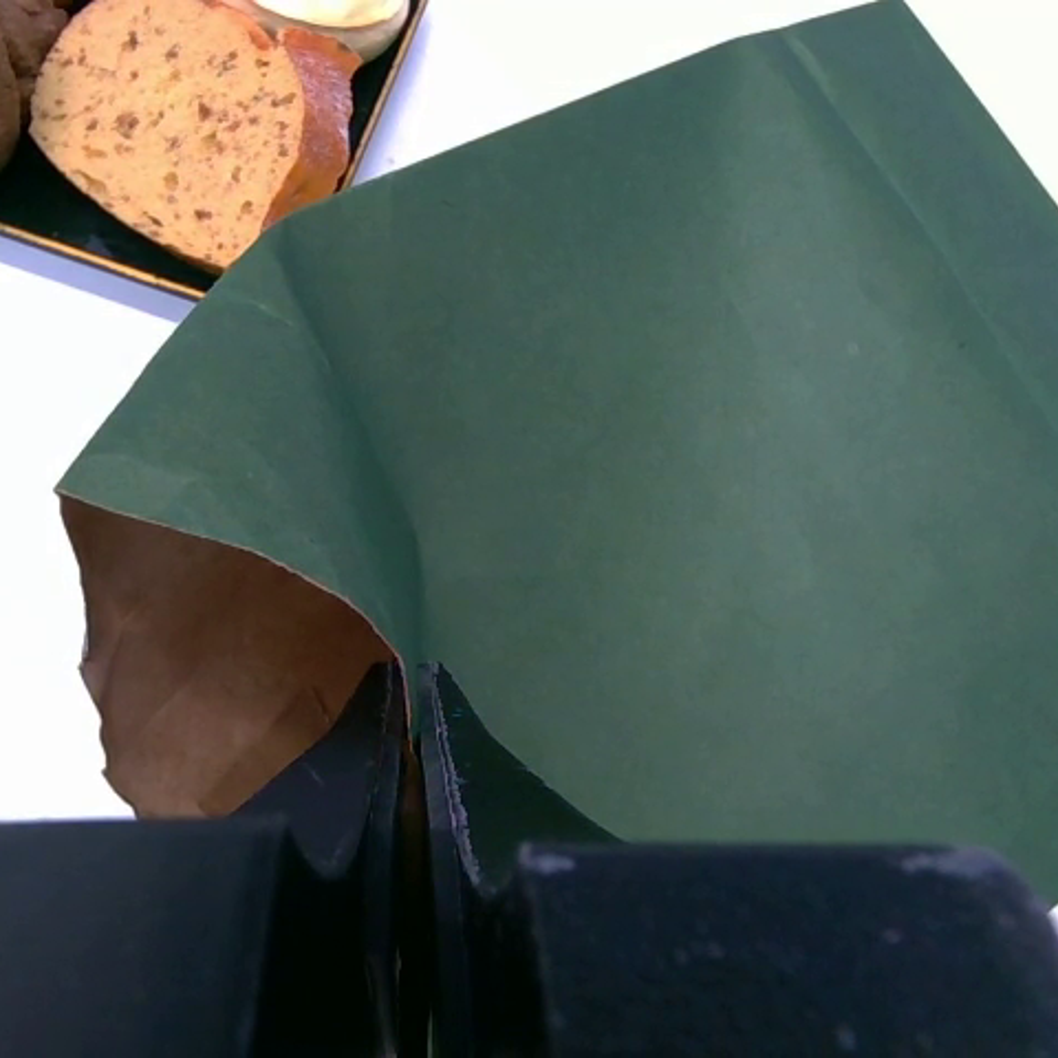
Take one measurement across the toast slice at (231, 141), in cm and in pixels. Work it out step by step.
Actual size ≈ 11.8 cm
Opposite edges: (37, 80), (340, 176)
Size in pixels = sqrt((340 - 37)^2 + (176 - 80)^2) = 318 px
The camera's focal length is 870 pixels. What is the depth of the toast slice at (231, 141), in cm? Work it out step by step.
Distance = focal length * actual size / size in pixels = 870 * 11.8 / 318 = 32.3 cm
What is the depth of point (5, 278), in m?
0.327
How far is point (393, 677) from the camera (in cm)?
13.5
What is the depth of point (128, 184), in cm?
30.2
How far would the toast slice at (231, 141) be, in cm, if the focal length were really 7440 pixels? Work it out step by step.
Distance = focal length * actual size / size in pixels = 7440 * 11.8 / 318 = 276.1 cm
